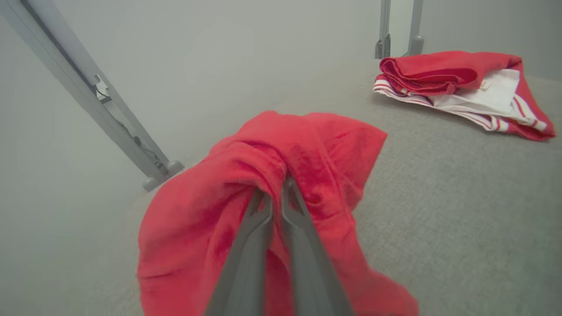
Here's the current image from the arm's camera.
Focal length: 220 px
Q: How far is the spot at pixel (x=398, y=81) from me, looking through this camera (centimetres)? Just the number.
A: 29.7
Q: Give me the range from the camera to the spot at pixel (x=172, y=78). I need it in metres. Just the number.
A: 0.505
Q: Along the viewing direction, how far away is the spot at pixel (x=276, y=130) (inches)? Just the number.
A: 4.1
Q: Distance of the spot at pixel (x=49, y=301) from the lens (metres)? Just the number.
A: 0.221
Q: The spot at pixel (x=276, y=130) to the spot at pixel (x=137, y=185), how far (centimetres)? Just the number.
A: 58.3
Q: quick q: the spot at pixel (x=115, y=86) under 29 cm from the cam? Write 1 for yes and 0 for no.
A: 0
